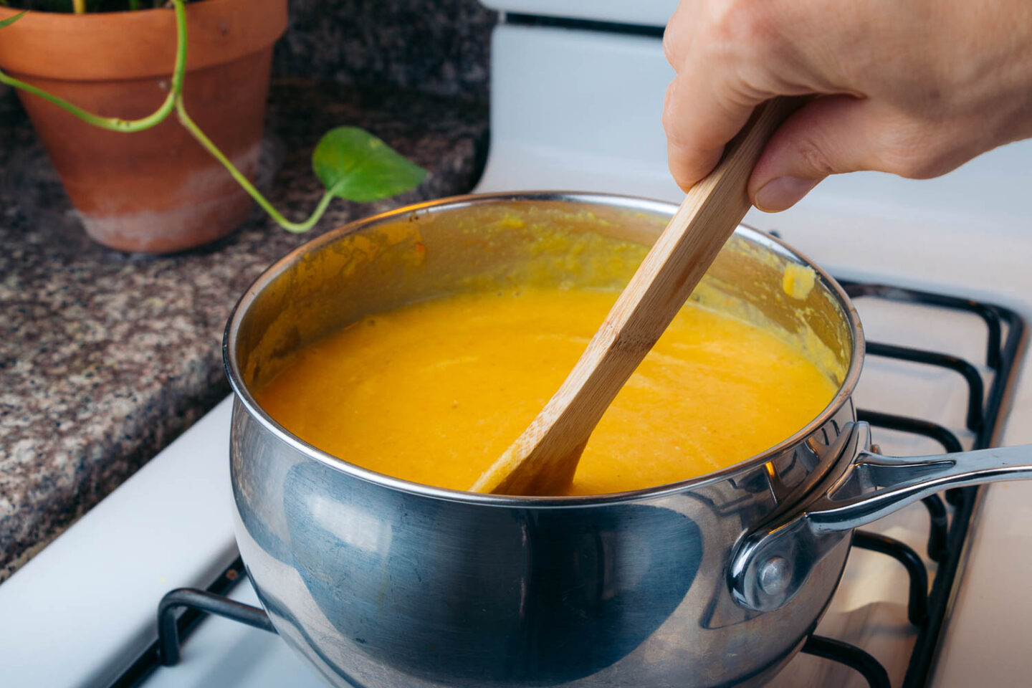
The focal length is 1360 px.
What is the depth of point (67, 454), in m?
0.548
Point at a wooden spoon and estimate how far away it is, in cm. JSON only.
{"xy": [637, 318], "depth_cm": 43.1}
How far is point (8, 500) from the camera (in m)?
0.524
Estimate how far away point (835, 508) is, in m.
0.399
